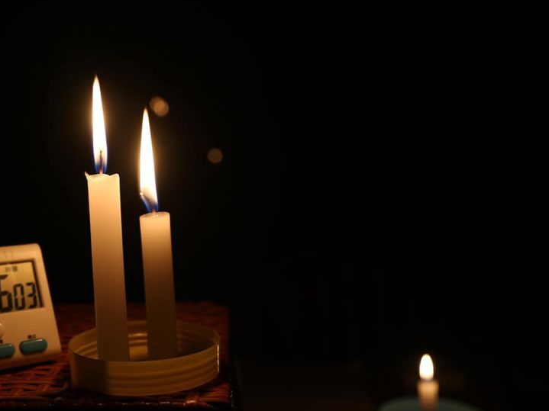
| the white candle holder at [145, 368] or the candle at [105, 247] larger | The candle. |
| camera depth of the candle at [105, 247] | 22.5 inches. |
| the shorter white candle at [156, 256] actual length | 5.5 inches. |
